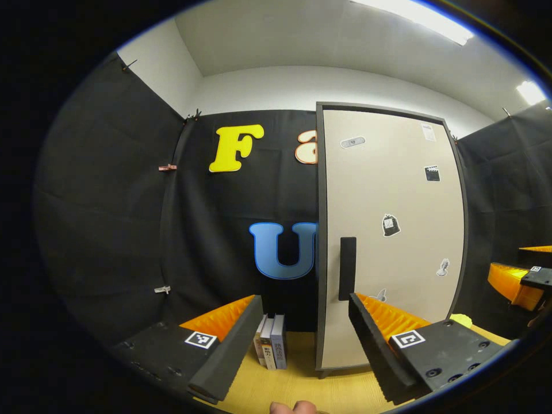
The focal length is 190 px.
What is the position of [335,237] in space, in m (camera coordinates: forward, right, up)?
(0.346, 0.117, -0.069)

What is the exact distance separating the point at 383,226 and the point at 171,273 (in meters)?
1.015

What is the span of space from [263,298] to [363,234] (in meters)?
0.699

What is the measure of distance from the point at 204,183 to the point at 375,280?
89.6 centimetres

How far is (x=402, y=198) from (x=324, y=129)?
0.255m

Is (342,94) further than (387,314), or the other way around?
(342,94)

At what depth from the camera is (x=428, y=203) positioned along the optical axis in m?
0.311

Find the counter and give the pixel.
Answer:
(306, 385)

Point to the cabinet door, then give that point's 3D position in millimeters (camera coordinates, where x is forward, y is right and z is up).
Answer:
(392,230), at (323, 239, -56)

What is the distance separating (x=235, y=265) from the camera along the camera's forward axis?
849mm

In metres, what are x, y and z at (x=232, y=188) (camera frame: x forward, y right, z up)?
(0.898, -0.219, 0.101)

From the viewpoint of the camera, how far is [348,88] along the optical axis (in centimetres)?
98.0

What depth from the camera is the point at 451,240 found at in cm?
28.4

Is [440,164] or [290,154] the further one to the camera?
[290,154]

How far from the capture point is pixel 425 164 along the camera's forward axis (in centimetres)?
32.2

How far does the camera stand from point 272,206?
0.865 m

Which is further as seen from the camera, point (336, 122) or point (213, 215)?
point (213, 215)

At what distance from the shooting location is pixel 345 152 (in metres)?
0.365

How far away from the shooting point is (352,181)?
0.353 m
